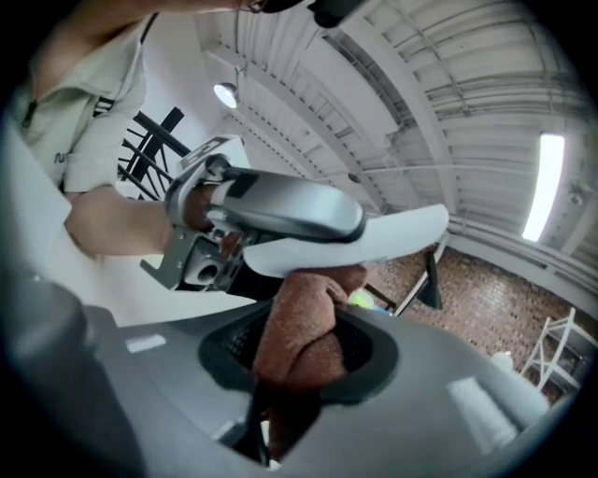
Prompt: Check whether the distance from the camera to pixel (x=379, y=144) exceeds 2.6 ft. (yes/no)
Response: yes

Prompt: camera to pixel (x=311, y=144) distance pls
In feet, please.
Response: The camera sees pixel (x=311, y=144) at a depth of 11.3 ft.

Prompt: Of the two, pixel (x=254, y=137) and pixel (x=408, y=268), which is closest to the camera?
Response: Measured from the camera, the closer of pixel (x=254, y=137) and pixel (x=408, y=268) is pixel (x=408, y=268).

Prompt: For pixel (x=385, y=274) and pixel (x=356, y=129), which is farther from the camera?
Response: Between pixel (x=385, y=274) and pixel (x=356, y=129), the more distant from the lens is pixel (x=385, y=274).

